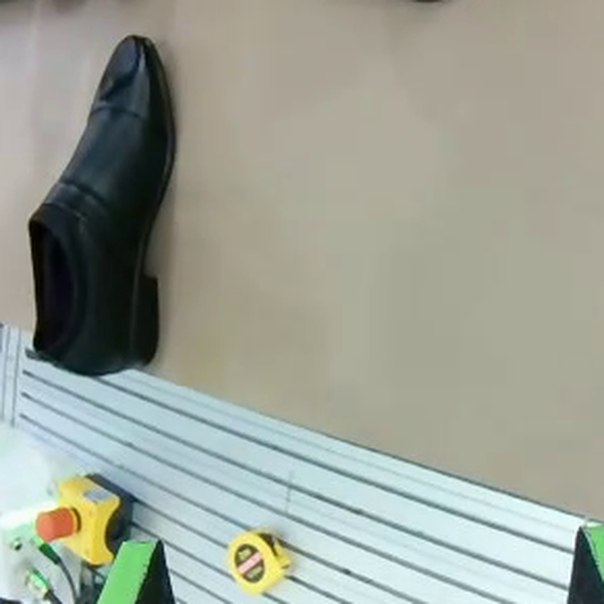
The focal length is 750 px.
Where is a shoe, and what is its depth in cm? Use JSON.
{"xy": [98, 318], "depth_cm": 53.4}
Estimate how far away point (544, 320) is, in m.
0.418
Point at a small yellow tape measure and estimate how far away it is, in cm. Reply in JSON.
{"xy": [256, 557], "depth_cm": 69.9}
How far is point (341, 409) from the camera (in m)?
0.496
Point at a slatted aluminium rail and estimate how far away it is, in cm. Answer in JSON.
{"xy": [430, 573], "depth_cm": 61.7}
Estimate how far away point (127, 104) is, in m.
0.545
